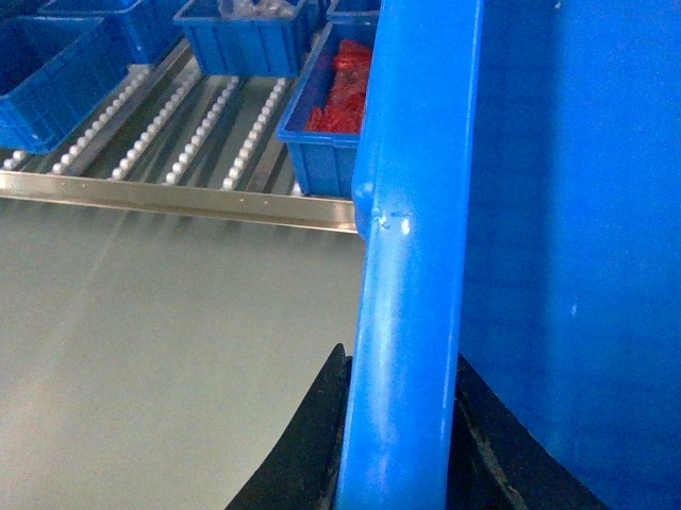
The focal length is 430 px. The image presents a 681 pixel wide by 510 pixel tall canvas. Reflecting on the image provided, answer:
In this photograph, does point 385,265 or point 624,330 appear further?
point 624,330

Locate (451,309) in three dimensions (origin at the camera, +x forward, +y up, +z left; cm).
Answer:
(6.9, -0.7, -1.6)

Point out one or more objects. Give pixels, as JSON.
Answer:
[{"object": "roller shelf", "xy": [182, 196]}]

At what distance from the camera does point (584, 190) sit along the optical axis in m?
0.222

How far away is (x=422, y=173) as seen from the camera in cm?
7.2

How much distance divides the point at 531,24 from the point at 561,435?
0.734 feet

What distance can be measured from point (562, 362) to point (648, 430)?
0.048m

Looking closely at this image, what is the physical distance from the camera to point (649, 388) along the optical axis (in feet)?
0.656

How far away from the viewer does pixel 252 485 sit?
0.061 m

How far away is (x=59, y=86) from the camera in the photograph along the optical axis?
3.524ft

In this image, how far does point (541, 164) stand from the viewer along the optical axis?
226 mm

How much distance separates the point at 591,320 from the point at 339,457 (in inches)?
7.14

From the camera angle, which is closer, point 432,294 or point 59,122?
point 432,294

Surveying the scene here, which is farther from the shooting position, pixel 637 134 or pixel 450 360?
pixel 637 134

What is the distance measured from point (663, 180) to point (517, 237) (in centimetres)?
8.2

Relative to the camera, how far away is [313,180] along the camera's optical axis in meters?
0.936

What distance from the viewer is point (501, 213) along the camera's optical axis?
8.72 inches

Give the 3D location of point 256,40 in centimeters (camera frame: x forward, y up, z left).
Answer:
(117.2, 61.4, 25.5)
